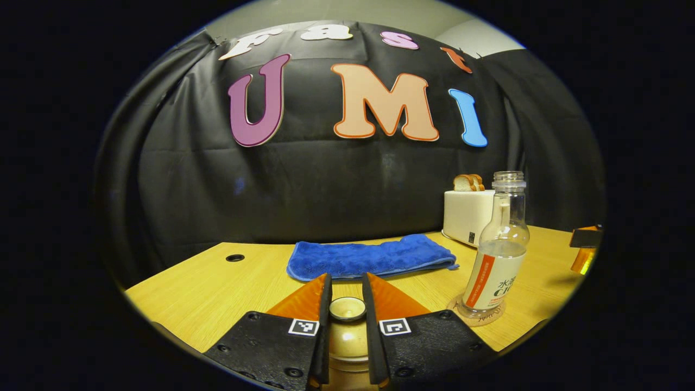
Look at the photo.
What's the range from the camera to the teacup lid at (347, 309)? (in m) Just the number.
0.10
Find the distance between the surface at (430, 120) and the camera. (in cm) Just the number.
47
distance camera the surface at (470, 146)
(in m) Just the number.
0.49
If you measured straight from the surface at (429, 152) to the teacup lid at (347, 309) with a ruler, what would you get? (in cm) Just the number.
52
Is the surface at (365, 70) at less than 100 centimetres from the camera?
Yes
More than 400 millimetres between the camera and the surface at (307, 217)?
Yes
